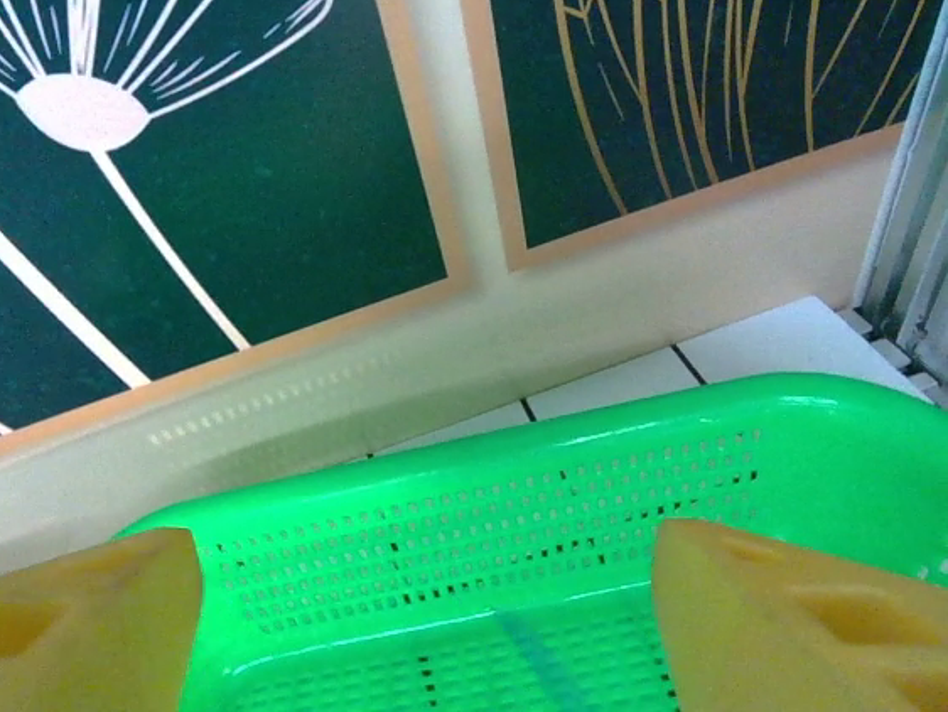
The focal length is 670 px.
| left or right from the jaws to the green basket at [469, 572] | Right. |
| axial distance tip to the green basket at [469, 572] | 15.4 centimetres. |
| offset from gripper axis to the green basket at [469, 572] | 2.6 centimetres to the right; 17.2 centimetres down. |
